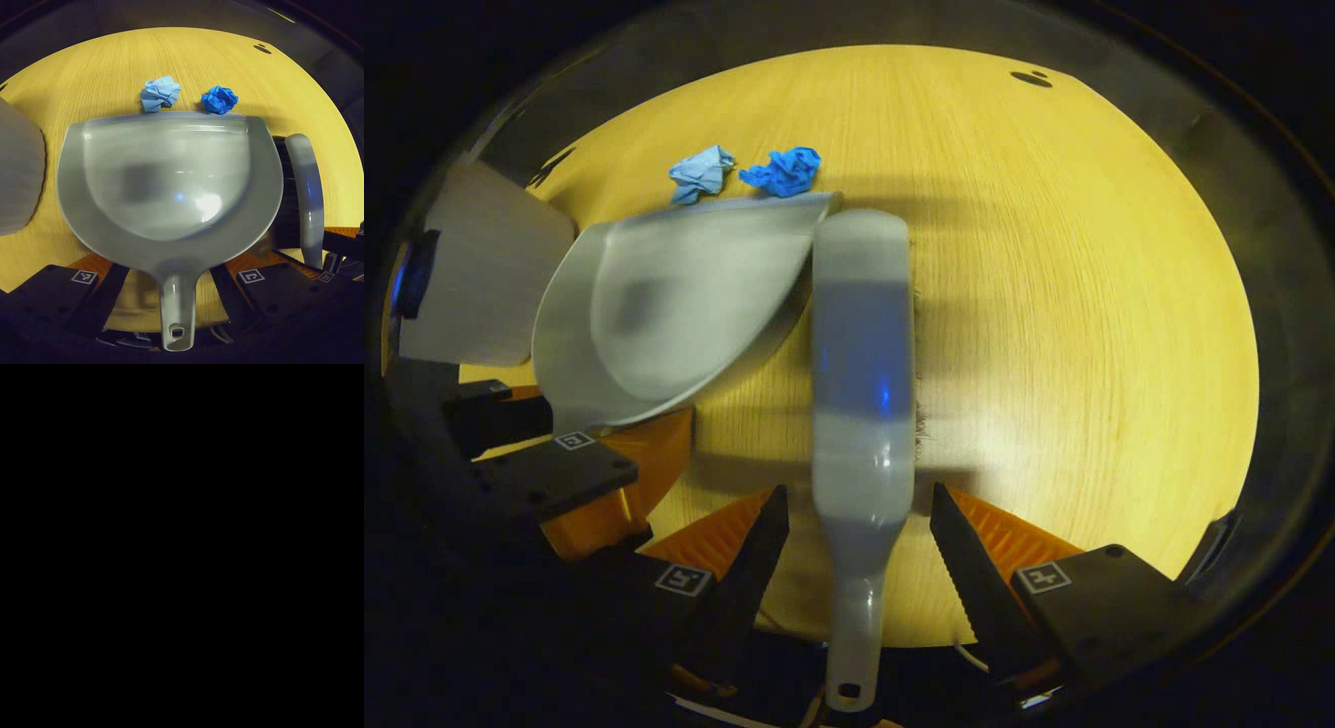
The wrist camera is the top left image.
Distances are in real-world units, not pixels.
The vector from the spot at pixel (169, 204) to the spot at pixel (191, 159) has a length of 1.9 inches.
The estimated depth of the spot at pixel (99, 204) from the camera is 5.0 inches.
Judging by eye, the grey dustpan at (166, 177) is 5.4 inches from the camera.
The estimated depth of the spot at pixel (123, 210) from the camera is 5.1 inches.
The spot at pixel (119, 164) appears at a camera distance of 5.3 inches.
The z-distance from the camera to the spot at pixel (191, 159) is 5.6 inches.
